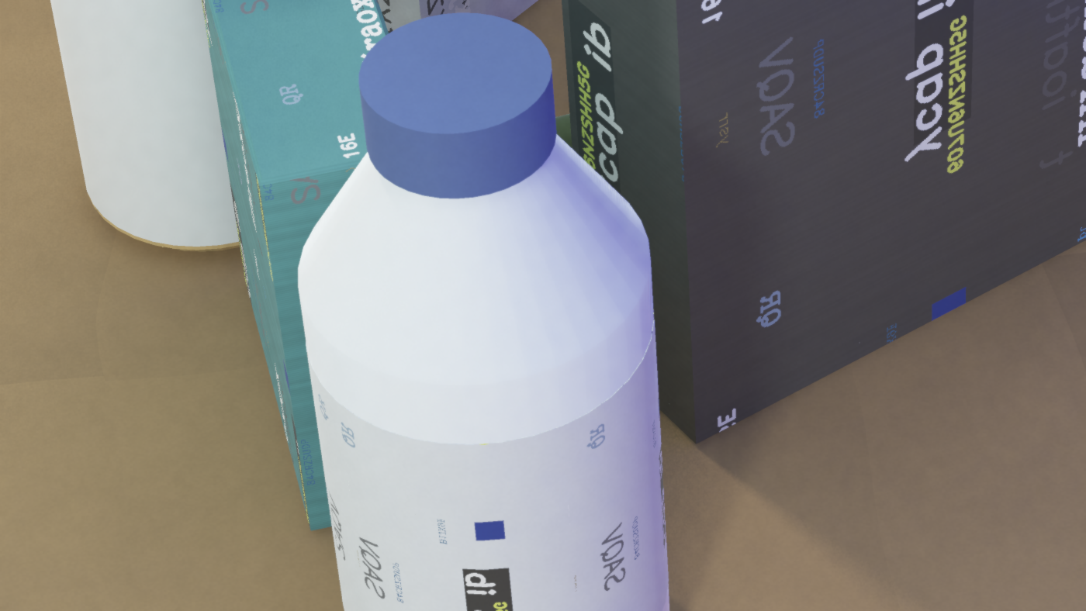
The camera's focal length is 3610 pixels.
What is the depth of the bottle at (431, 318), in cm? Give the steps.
True size ≈ 5.6 cm
Edges: (304, 325), (652, 306)
Apparent size = √((652 − 304)² + (325 − 306)²) = 349 px
Depth = focal length × true size ÷ apparent size = 3610 × 5.6 ÷ 349 = 57.9 cm
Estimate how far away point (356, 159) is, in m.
0.614
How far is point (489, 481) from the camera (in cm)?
57.8
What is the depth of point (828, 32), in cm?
63.5
